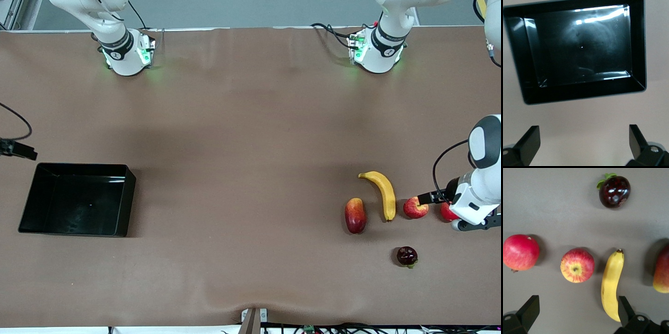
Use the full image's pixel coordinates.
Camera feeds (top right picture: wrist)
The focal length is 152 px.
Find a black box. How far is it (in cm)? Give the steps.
Position in the image: (641, 40)
Edge pixels: (512, 56), (645, 40)
Apparent span = sqrt((645 - 512)^2 + (56 - 40)^2) = 134 px
True span ≈ 32.9 cm
Distance = focal length * true span / apparent span = 152 * 32.9 / 134 = 37.3 cm
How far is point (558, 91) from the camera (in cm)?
45.7
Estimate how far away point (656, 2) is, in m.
0.428
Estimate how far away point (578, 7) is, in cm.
42.0
